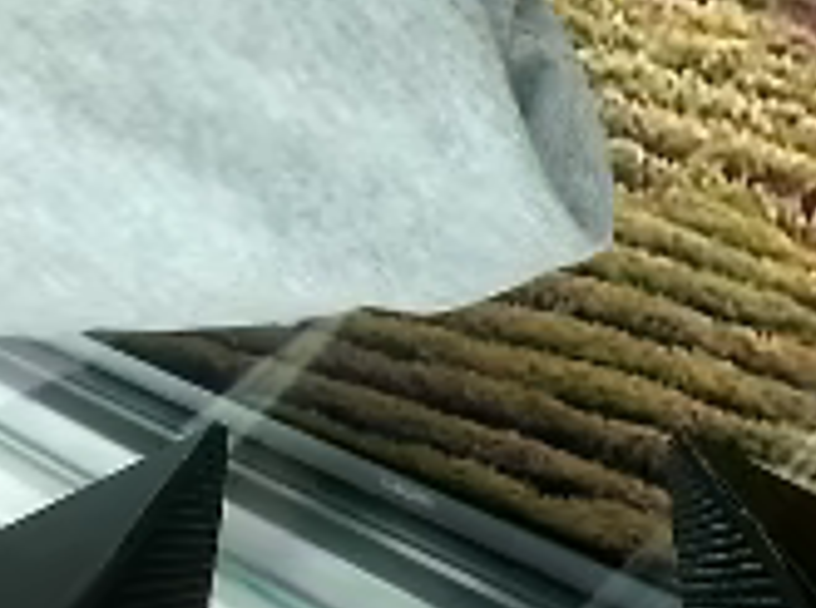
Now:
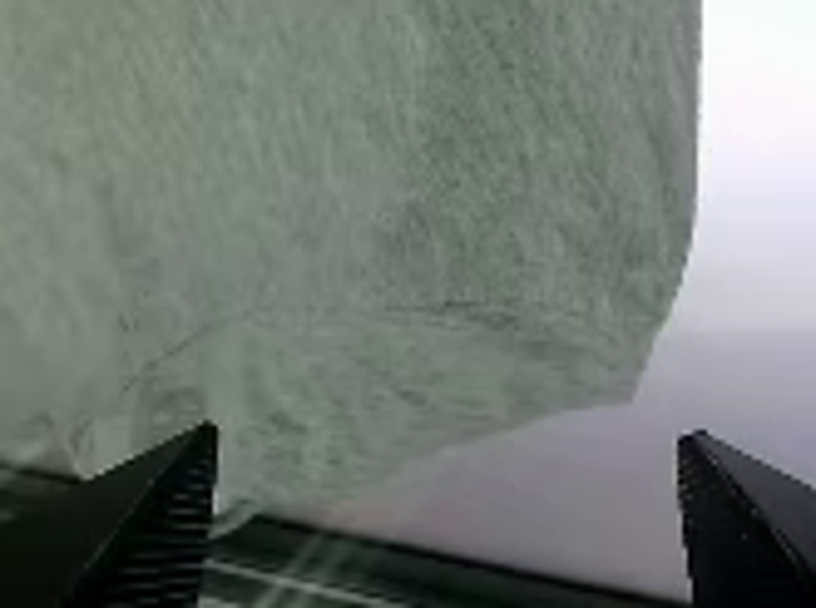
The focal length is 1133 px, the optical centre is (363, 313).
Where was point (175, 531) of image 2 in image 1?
on the gripper
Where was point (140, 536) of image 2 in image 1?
on the gripper
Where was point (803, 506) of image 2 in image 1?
on the gripper
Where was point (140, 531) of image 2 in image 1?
on the gripper
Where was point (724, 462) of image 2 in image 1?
on the gripper
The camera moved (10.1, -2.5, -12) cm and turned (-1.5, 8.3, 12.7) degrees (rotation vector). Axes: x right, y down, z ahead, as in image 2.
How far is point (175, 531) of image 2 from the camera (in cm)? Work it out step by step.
Same point in image 1: it moves with the camera, so can't triangulate
Depth: about 16.2 cm
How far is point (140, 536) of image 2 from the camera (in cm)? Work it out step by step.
Same point in image 1: it moves with the camera, so can't triangulate
Depth: about 14.6 cm
